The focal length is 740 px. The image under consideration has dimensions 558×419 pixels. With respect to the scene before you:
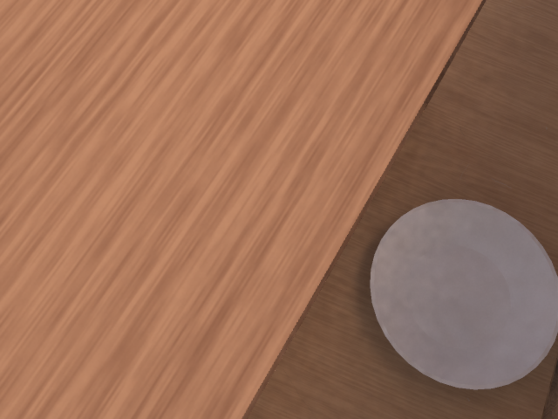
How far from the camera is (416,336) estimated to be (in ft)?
1.836

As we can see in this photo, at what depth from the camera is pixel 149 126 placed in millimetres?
284

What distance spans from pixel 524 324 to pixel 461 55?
24.8cm

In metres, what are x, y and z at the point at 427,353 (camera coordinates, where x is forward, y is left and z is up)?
(0.552, -0.111, -0.107)

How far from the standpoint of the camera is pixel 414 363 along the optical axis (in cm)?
53.8

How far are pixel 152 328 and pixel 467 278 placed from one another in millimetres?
382

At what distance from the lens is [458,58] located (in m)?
0.667

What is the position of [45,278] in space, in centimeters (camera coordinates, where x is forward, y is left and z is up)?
(25.9, 8.1, -2.4)

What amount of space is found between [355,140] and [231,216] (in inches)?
2.29

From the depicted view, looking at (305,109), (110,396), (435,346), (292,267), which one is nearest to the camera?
(110,396)

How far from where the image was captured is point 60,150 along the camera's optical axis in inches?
10.90

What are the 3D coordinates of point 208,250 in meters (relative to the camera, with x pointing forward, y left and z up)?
(0.268, 0.025, -0.015)

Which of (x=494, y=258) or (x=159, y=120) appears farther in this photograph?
(x=494, y=258)

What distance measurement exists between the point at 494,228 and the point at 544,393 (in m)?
0.131

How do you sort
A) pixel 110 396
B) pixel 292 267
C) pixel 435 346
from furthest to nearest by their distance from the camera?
pixel 435 346 > pixel 292 267 > pixel 110 396

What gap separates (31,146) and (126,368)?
9.1cm

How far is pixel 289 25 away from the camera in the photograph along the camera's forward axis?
0.307 metres

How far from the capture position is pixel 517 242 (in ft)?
1.927

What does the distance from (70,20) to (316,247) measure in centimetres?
13.5

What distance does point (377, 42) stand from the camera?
308 mm

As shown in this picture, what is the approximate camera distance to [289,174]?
11.11 inches

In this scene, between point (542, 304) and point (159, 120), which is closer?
point (159, 120)

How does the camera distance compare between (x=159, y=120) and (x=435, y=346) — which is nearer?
(x=159, y=120)
